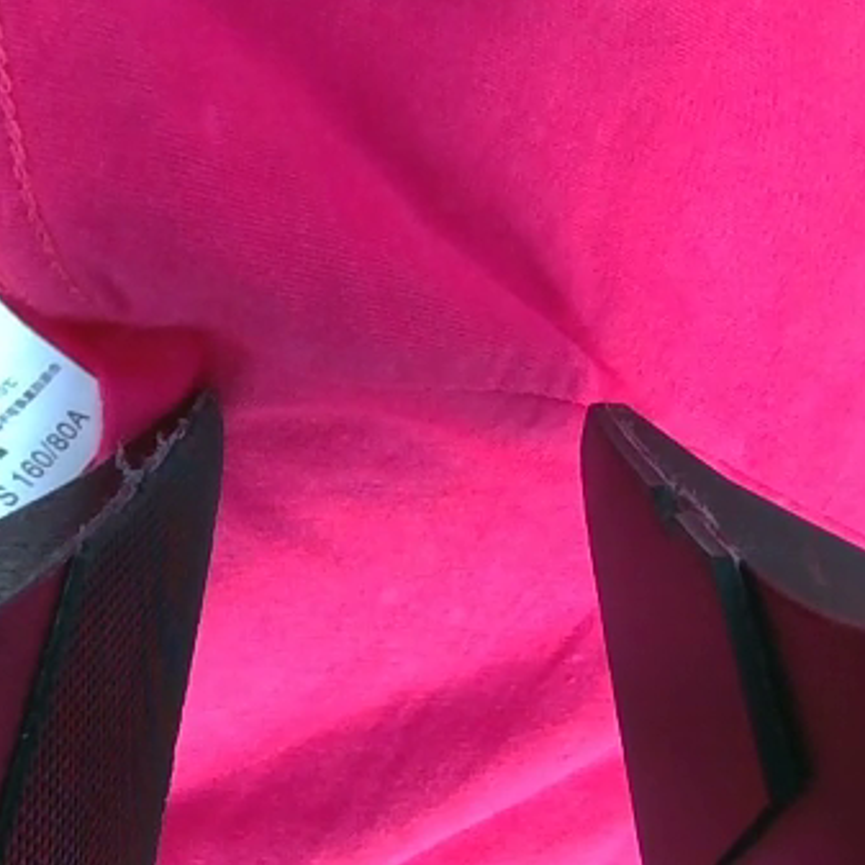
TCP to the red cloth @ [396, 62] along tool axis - 3.3 cm
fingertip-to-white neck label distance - 5.3 cm
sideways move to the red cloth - left: 0.1 cm
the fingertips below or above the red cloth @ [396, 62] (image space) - below
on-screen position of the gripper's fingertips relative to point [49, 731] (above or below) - above
